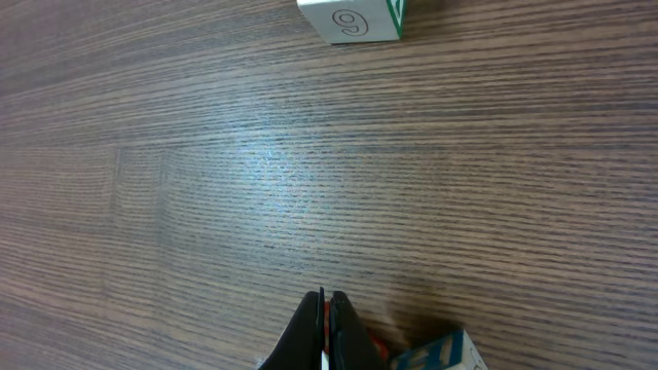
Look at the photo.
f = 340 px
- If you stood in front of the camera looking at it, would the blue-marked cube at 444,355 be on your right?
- no
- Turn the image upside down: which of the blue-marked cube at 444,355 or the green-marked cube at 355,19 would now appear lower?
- the green-marked cube
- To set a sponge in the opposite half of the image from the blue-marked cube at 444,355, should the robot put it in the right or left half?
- left
